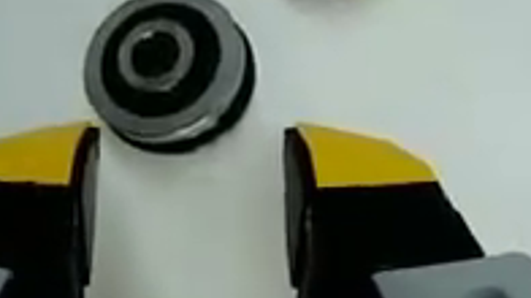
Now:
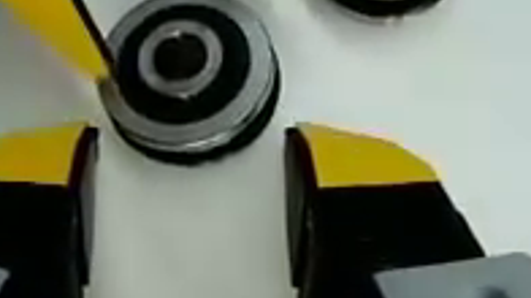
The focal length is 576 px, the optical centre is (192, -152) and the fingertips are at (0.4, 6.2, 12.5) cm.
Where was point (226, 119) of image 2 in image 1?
[204, 106]
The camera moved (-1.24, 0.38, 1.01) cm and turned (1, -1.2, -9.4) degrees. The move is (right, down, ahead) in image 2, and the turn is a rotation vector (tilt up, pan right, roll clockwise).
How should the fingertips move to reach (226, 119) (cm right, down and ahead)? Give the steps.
Match in image 1: (204, 106)
Lens distortion: too large to triangulate
Estimated depth ≈ 11.5 cm
Right of the camera ≈ 0.7 cm
Down from the camera ≈ 5.9 cm
From the fingertips = (right, down, depth) − fingertips = (0.7, 5.9, 11.5) − (0.4, 6.2, 12.5) = (0.3, -0.3, -1.0) cm
Between the fingers? yes
